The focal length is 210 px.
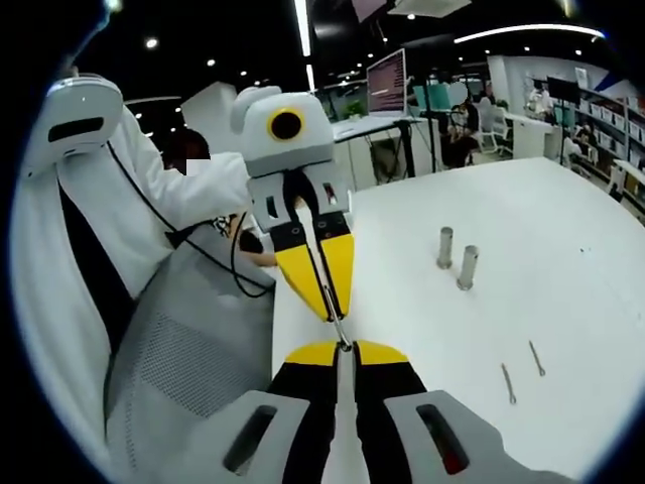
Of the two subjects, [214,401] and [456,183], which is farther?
[456,183]

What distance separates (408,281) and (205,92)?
191.50 inches

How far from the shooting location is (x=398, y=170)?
2.032 metres

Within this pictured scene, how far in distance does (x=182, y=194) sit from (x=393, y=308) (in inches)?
14.00

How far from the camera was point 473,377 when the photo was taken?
0.540ft

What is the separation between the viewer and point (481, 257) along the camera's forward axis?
29.3 centimetres

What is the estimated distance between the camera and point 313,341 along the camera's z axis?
0.859ft

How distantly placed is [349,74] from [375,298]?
555.8 centimetres

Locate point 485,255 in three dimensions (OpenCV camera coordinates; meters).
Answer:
(0.246, 0.011, 0.293)

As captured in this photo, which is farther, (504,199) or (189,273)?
(504,199)

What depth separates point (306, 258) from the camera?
0.125m

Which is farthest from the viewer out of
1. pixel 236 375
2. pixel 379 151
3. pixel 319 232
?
pixel 379 151

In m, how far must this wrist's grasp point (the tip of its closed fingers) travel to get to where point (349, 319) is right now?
0.156

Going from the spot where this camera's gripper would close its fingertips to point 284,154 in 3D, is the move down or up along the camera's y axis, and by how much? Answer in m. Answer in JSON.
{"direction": "up", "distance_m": 0.136}

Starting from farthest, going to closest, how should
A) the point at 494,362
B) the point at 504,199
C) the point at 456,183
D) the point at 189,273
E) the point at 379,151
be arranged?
the point at 379,151
the point at 456,183
the point at 504,199
the point at 189,273
the point at 494,362

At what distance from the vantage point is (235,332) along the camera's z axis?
27.8cm

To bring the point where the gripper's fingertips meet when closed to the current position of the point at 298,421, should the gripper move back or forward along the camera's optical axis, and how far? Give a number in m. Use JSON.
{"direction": "back", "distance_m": 0.081}

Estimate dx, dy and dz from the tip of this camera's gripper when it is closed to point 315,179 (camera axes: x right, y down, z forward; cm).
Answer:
(-1.9, -11.7, 4.1)

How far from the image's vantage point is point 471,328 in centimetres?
21.2

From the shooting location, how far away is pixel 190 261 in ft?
0.871

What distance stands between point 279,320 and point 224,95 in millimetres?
4710

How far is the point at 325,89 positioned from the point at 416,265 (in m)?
5.356

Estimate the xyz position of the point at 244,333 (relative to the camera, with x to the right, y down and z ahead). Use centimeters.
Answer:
(-13.7, 12.8, 29.0)

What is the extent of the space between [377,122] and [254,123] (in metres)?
0.630

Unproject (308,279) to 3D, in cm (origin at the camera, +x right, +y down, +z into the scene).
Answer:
(-1.4, 1.7, 11.8)

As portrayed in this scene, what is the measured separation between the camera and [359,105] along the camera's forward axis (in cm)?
284.6
